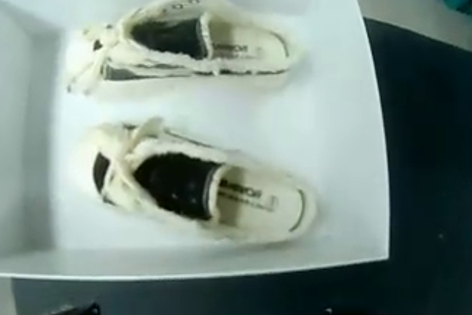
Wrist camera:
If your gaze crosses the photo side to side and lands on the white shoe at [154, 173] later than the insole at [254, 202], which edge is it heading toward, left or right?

Left.

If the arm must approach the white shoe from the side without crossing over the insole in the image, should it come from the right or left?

Left.

